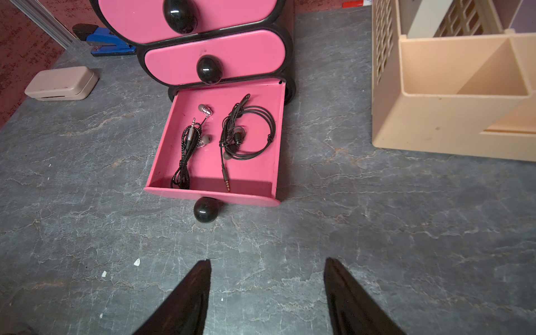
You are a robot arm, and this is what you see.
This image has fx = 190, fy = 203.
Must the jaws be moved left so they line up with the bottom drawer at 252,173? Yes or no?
Yes.
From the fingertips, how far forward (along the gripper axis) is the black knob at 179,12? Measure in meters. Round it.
0.14 meters.
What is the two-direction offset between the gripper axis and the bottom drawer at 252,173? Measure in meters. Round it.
0.02 meters left, 0.04 meters down.
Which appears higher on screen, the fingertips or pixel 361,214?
Pixel 361,214.
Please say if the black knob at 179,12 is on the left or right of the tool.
Left.
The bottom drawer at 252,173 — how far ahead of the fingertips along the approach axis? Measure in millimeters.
161 millimeters.
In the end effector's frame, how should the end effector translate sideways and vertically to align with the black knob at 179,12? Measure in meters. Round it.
0.08 meters left, 0.13 meters up.
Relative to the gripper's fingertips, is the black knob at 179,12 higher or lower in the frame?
Higher.
